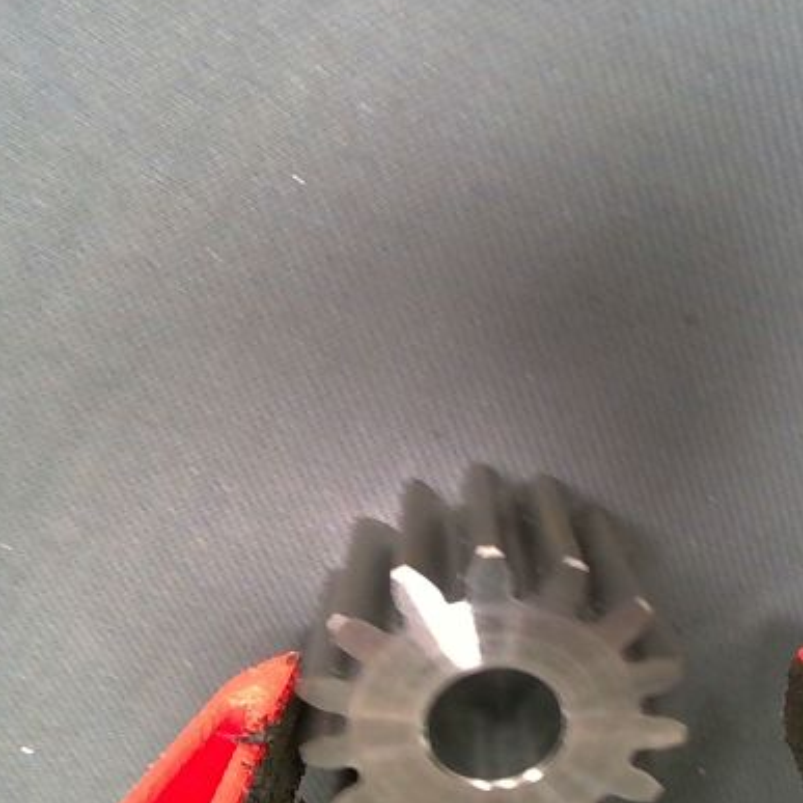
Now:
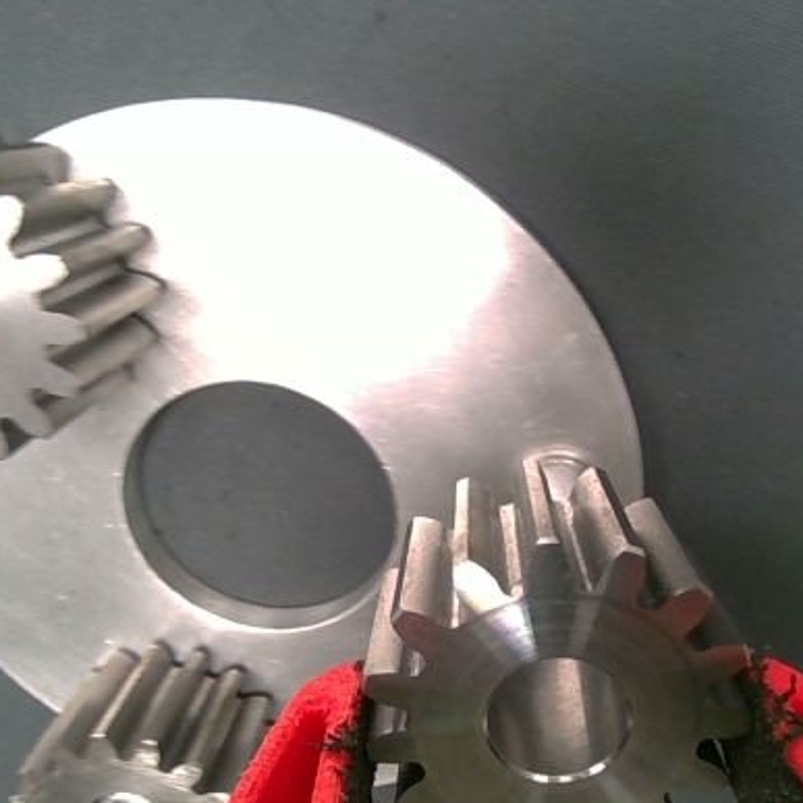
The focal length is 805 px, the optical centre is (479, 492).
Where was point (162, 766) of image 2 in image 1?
out of view
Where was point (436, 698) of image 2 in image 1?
moved
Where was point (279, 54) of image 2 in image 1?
out of view
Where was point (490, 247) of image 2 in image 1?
out of view
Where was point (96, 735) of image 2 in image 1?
out of view
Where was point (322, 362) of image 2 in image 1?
out of view
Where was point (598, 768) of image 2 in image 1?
moved
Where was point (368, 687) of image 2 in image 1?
on the gripper
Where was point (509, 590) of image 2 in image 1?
moved
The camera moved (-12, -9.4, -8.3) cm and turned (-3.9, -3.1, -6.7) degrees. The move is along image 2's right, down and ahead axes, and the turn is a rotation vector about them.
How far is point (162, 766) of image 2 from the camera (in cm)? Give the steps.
Match in image 1: out of view, so can't triangulate
Depth by eye ≈ 13.7 cm
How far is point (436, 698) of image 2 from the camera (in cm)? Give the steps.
Match in image 1: it moved, so can't triangulate
Depth by eye ≈ 8.3 cm
